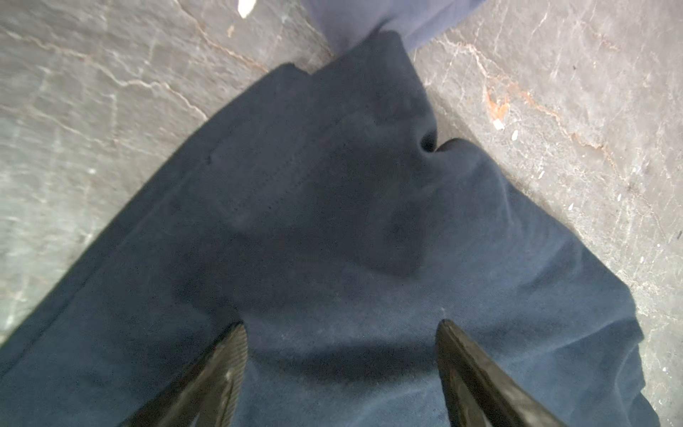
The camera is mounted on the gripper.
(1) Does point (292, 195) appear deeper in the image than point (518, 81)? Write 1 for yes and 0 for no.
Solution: 0
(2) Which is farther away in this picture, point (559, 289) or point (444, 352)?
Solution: point (559, 289)
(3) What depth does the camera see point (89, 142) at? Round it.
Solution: 3 in
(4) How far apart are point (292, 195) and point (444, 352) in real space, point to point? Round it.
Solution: 3 in
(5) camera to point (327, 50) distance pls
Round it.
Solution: 4 in
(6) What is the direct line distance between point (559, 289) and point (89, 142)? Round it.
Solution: 10 in
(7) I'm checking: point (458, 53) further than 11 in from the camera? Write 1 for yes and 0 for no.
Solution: 0
